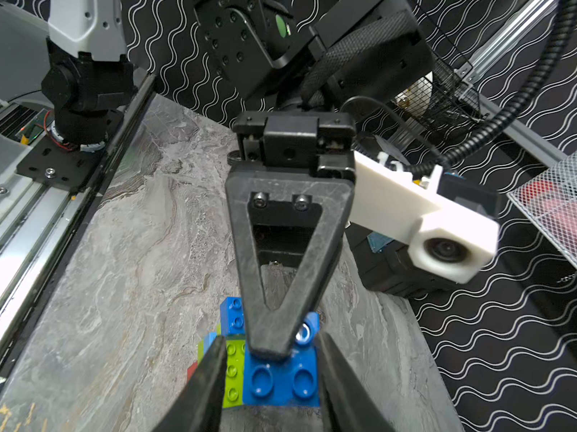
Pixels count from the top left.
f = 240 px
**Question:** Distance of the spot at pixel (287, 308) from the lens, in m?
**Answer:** About 0.098 m from the camera.

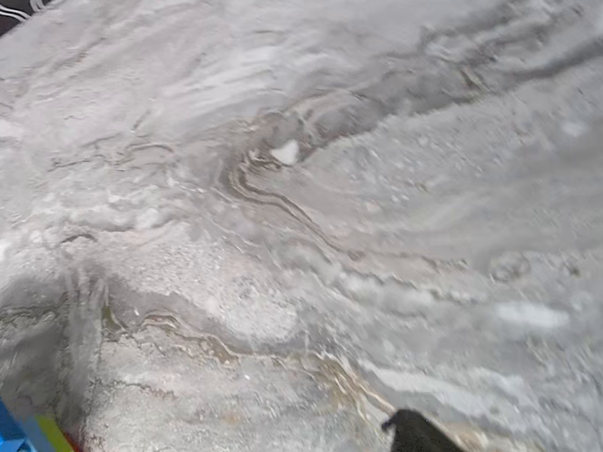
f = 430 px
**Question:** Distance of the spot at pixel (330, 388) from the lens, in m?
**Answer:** About 0.312 m from the camera.

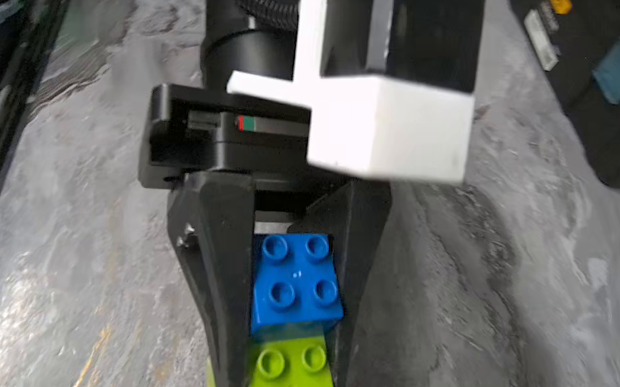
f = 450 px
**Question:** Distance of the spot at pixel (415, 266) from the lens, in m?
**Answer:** About 0.364 m from the camera.

